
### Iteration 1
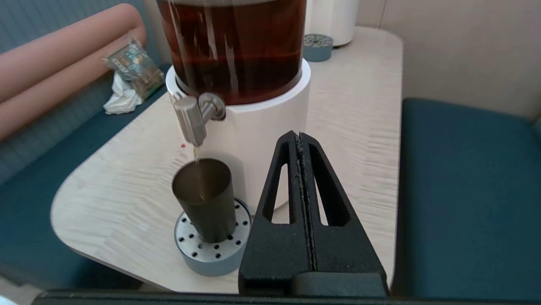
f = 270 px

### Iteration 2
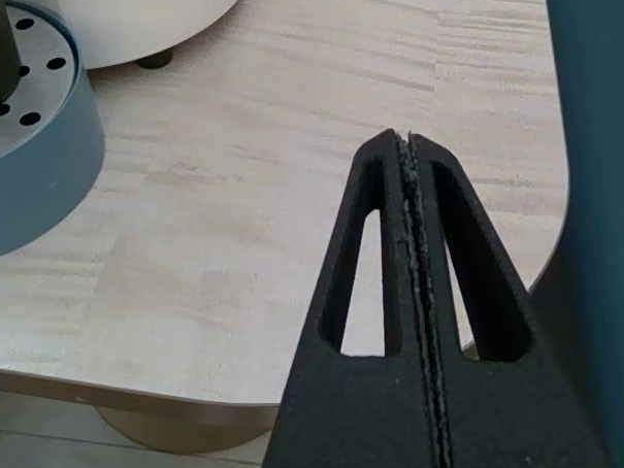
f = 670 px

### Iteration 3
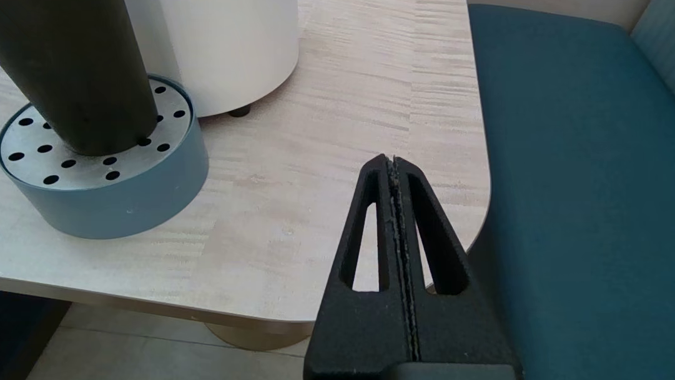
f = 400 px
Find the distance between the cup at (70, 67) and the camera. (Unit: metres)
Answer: 0.213m.
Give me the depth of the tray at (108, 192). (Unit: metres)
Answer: 0.246m.
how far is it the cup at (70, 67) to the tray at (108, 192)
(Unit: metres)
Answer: 0.073m.
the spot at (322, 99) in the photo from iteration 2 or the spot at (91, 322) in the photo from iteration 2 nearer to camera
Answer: The spot at (91, 322) in the photo from iteration 2.
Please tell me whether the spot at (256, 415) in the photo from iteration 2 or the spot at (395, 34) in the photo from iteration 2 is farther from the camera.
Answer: The spot at (395, 34) in the photo from iteration 2.
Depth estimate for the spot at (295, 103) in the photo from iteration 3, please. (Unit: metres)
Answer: 0.382m.
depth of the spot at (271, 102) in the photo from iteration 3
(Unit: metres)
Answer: 0.380m.
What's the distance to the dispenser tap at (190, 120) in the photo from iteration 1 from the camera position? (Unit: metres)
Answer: 0.291m.
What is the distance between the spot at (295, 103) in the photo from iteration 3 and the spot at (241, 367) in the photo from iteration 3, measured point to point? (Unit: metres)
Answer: 0.792m.
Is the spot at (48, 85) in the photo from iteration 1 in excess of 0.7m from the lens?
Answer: Yes.
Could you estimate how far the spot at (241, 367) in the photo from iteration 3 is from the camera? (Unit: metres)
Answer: 0.966m.
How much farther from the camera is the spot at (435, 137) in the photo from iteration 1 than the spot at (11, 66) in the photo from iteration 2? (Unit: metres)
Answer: 0.787m.
